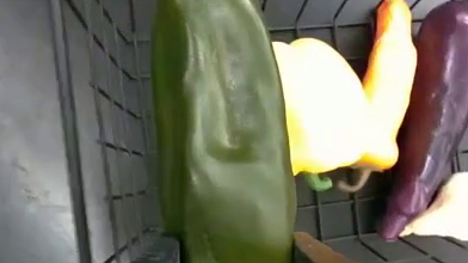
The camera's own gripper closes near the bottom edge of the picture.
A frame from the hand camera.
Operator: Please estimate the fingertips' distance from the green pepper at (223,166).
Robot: Around 1.0 in.
